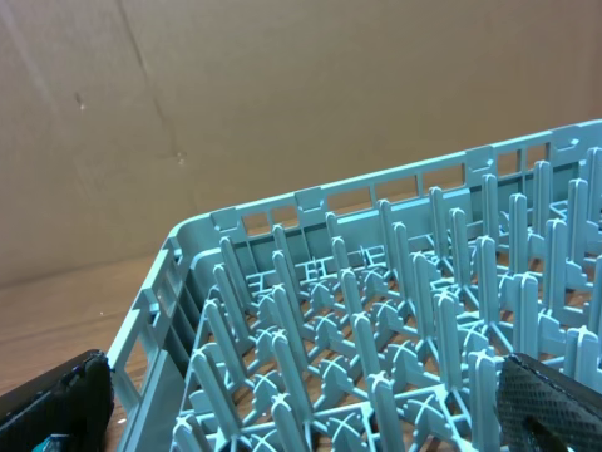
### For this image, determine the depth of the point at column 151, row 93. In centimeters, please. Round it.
55 centimeters

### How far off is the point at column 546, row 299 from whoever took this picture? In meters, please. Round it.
0.33 meters

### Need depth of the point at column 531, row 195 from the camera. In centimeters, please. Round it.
44 centimeters

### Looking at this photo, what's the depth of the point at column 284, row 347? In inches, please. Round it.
10 inches

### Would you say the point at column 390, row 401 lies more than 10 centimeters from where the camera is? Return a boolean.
true

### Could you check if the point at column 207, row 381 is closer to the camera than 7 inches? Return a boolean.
false

